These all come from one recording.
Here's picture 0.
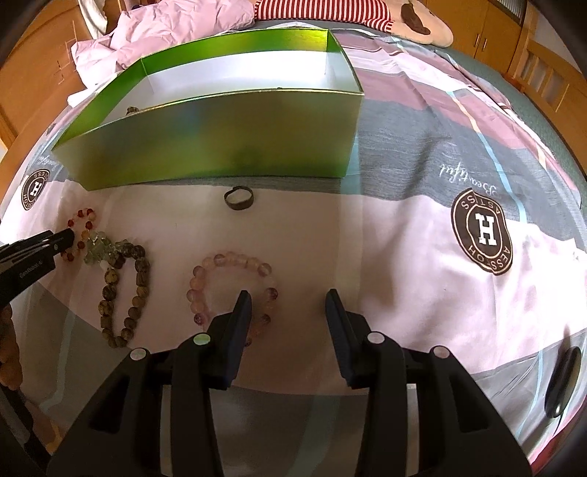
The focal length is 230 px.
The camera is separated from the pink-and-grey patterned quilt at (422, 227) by 14 cm.
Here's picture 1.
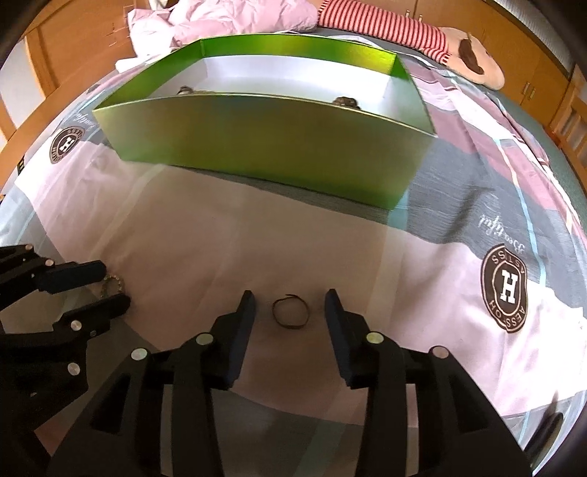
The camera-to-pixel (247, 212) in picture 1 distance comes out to 15 cm.
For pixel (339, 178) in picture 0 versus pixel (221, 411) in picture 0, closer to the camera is pixel (221, 411) in picture 0.
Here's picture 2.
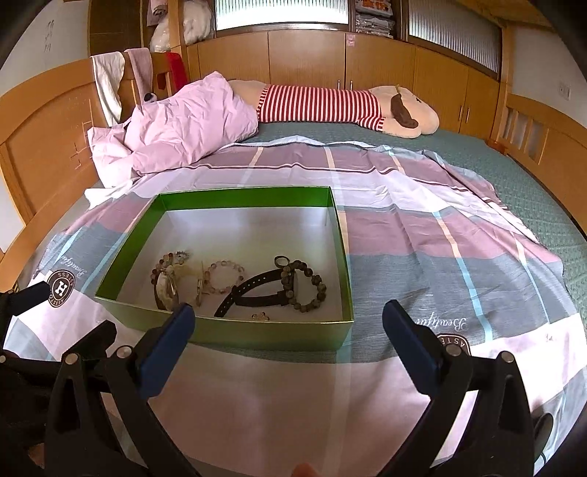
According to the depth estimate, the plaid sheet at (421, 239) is 33 cm from the camera.
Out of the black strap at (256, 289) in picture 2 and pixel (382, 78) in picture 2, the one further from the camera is pixel (382, 78) in picture 2.
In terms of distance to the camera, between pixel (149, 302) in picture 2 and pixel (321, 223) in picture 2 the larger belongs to pixel (321, 223) in picture 2.
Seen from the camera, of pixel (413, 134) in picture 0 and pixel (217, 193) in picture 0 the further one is pixel (413, 134) in picture 0.
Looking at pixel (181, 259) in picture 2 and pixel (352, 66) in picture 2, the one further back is pixel (352, 66) in picture 2.
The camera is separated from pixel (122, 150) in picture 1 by 17 cm.
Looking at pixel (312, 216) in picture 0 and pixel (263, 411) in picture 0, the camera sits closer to pixel (263, 411) in picture 0.
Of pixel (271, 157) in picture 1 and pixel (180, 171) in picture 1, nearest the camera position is pixel (271, 157) in picture 1.
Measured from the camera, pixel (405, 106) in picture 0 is 22 cm away.
